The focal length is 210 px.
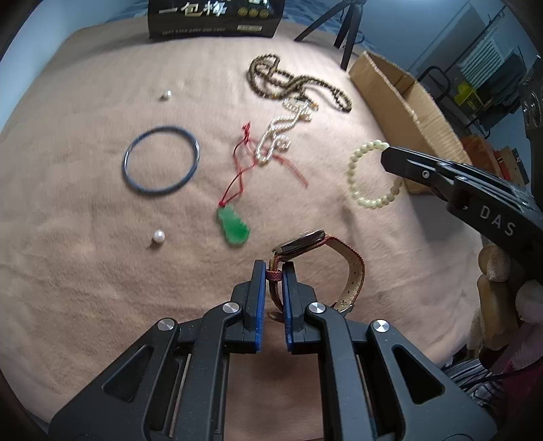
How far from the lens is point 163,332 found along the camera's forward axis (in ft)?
0.19

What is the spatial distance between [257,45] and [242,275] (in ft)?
1.16

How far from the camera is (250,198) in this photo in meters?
0.17

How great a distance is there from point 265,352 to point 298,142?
191 mm

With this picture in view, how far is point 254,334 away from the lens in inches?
2.55

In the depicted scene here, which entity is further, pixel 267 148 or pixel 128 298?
pixel 267 148

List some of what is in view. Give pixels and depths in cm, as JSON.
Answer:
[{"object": "wristwatch", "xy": [298, 244], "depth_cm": 10.8}]

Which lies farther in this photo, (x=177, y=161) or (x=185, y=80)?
(x=185, y=80)

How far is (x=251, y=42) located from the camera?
10.74 inches

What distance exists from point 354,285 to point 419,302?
0.458 feet

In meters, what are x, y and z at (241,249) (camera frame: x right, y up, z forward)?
(-0.022, -0.027, 0.151)

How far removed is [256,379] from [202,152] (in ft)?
0.62

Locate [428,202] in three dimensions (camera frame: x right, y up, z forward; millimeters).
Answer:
(226, 16, 240)

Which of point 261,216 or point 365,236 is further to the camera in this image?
point 365,236

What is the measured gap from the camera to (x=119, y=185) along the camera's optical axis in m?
0.14

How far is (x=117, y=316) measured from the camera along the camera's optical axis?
0.352ft

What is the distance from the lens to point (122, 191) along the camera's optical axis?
0.14 meters

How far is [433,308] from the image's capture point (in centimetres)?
18.3
